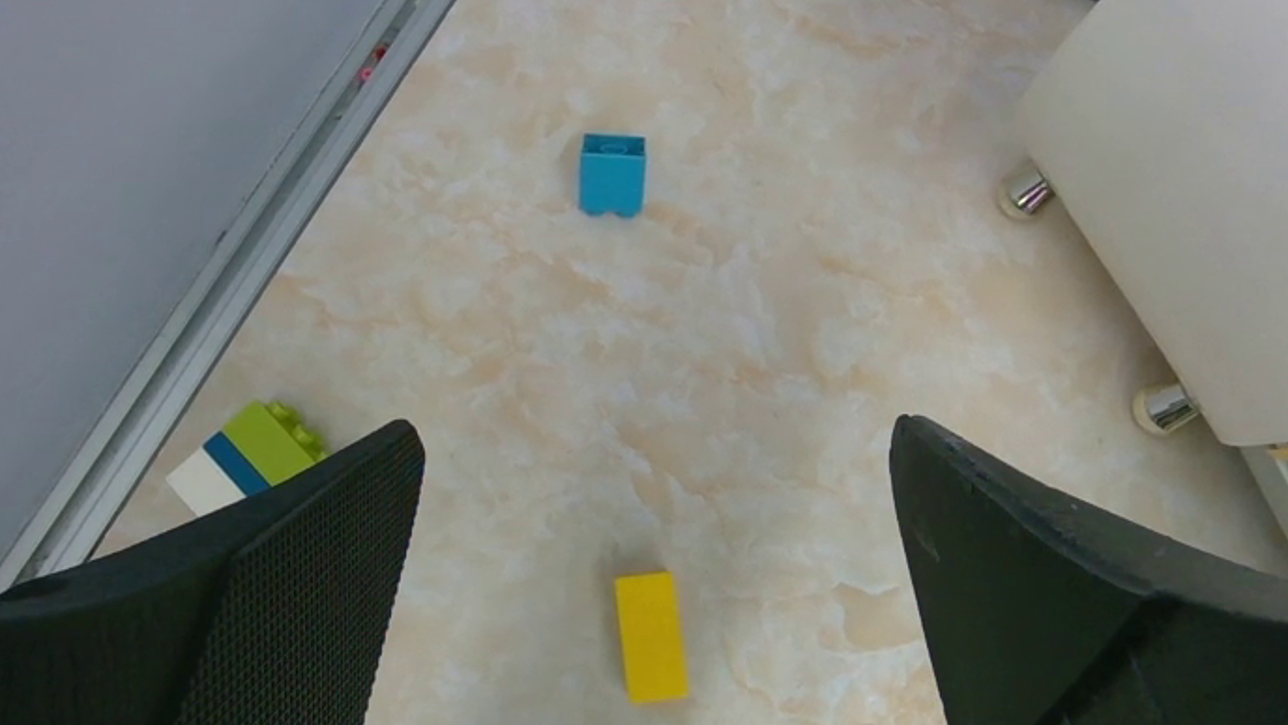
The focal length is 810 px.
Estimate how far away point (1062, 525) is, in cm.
9.3
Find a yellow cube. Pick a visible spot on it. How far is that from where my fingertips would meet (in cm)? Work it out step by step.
Where the fingertips would meet: pixel (655, 437), depth ≈ 14.9 cm
Yellow cube: pixel (644, 592), depth ≈ 34.0 cm
Ahead = object depth - fingertip depth = 34.0 - 14.9 = 19.1 cm
Right of the fingertips ≈ -0.4 cm
Down from the fingertips ≈ 9.0 cm
Distance = sqrt(ahead^2 + right^2 + down^2) = sqrt(19.1^2 + (-0.4)^2 + 9.0^2) = 21.1 cm
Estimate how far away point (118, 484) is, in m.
0.375
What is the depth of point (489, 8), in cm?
43.6
